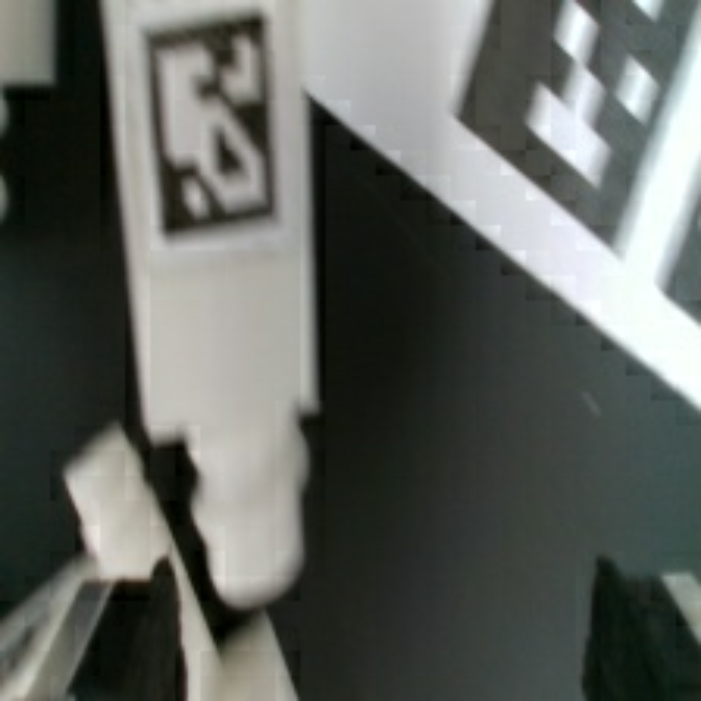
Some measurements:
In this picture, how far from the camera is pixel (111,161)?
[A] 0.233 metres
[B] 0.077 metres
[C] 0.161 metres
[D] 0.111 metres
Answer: D
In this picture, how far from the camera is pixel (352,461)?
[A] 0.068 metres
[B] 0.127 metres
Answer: B
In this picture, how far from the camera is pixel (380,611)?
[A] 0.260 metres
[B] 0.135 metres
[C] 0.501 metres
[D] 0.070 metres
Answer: B
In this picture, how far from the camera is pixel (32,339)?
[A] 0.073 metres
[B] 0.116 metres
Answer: B
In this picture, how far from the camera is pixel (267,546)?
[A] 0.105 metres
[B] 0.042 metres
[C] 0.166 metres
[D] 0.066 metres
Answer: A
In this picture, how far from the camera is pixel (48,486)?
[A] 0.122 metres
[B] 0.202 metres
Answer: A
